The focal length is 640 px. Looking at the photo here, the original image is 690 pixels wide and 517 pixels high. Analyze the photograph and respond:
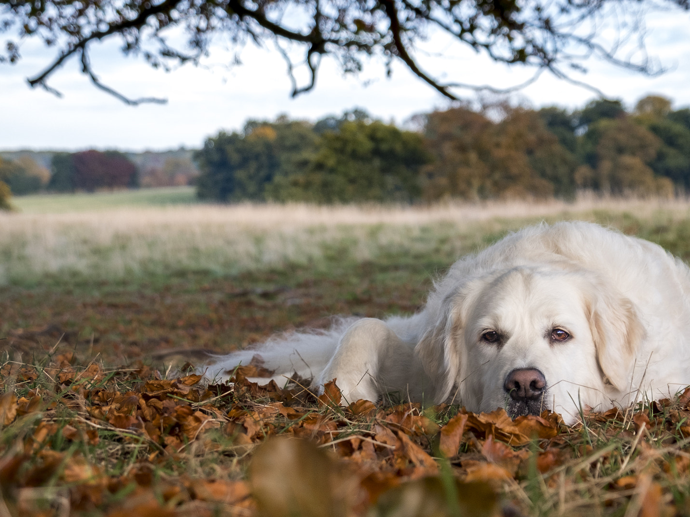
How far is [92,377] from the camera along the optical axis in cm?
313

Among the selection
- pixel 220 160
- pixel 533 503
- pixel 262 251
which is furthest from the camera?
pixel 220 160

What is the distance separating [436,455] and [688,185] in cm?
4241

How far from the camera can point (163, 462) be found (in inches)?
76.4

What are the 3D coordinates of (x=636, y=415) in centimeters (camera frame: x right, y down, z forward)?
(123, 66, 266)

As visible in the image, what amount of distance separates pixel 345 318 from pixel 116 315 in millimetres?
4949

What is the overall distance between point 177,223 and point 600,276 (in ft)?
52.9

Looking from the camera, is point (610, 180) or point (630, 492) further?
point (610, 180)

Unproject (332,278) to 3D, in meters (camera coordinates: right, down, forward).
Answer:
(-0.24, 0.37, 11.73)

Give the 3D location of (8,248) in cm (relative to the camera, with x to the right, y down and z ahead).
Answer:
(-756, -22, 1448)

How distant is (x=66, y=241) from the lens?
603 inches

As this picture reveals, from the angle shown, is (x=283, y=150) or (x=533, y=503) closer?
(x=533, y=503)

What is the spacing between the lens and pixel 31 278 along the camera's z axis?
39.4ft

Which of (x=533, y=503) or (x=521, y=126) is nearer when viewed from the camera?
(x=533, y=503)

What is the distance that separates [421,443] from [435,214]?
16.7 meters

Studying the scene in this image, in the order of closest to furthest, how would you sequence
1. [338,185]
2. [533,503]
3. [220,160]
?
[533,503], [338,185], [220,160]

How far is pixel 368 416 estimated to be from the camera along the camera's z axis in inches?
102

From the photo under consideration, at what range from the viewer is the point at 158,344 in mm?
6897

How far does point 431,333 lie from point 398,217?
15.3 metres

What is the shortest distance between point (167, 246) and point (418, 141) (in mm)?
23186

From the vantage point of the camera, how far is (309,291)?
34.3ft

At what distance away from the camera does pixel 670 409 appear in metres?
2.75

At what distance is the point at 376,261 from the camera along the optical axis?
1308 centimetres
